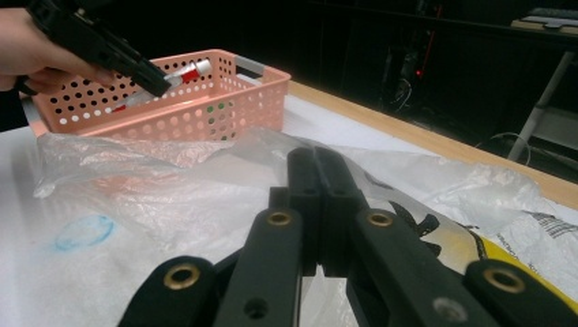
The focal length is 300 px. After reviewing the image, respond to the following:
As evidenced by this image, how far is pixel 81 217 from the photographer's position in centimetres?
29.6

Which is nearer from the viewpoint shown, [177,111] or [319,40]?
[177,111]

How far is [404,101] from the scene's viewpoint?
186.4 centimetres

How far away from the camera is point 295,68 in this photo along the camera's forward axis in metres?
1.434

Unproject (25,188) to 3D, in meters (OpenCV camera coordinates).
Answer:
(-0.298, 0.029, 0.333)

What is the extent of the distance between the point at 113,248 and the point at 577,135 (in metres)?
1.688

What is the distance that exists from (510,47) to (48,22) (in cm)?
170.1

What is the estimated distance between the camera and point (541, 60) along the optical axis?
1246 mm

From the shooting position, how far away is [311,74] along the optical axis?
1526mm

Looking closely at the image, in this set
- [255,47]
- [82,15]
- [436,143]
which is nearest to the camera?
[82,15]

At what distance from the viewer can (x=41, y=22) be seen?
0.270 meters

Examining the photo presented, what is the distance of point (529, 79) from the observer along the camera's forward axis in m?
1.301

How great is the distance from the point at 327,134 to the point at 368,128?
2.67 inches

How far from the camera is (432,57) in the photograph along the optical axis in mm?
1787

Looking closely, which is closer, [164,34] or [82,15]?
[82,15]

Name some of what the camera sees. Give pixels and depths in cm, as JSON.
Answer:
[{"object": "tube", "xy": [177, 75], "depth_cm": 36.8}]

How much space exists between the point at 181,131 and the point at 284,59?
112.2cm

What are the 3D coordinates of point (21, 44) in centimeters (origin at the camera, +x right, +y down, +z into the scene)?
(-24.4, -10.9, 26.9)
